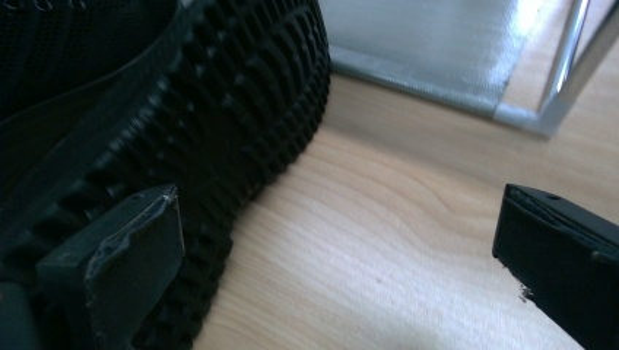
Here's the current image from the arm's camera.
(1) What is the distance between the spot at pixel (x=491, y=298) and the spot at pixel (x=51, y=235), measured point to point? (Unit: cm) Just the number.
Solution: 17.2
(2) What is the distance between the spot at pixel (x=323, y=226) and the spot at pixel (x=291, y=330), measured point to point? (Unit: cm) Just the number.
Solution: 5.6
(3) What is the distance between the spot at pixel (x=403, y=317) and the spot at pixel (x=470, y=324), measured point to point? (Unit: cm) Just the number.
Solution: 3.0
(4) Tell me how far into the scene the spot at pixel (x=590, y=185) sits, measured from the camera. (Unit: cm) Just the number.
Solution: 17.5
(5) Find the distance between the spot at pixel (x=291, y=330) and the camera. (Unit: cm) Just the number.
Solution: 15.0
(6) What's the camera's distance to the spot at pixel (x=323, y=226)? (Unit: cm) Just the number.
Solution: 17.9
